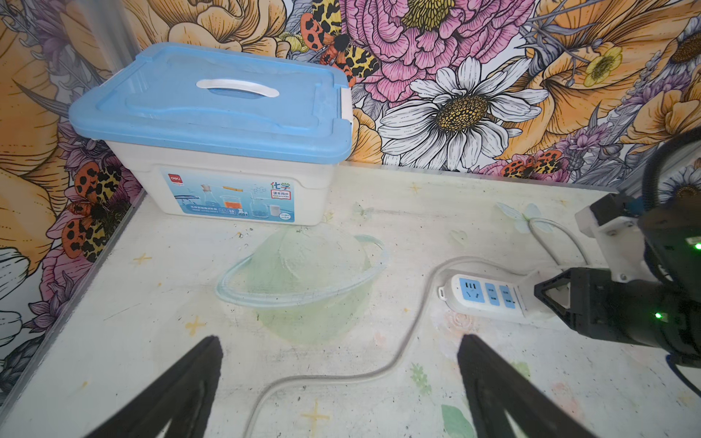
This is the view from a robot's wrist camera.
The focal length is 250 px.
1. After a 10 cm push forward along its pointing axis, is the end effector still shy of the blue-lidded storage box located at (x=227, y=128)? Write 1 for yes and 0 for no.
1
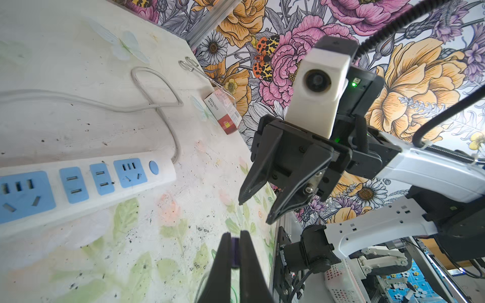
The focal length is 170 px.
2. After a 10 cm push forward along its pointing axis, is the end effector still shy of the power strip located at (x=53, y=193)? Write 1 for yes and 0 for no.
0
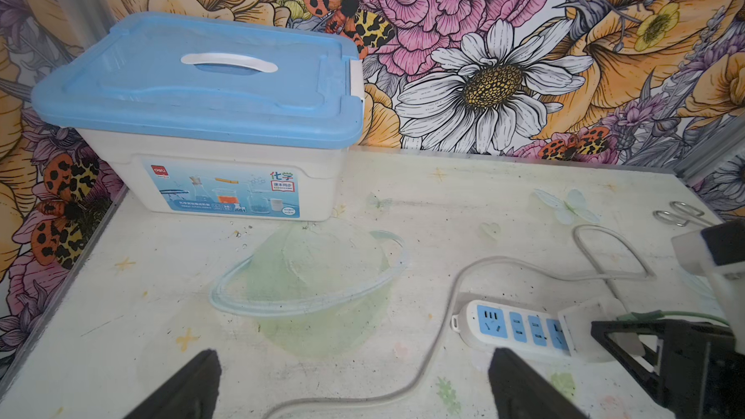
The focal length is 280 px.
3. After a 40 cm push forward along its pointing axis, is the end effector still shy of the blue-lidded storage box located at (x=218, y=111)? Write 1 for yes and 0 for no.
0
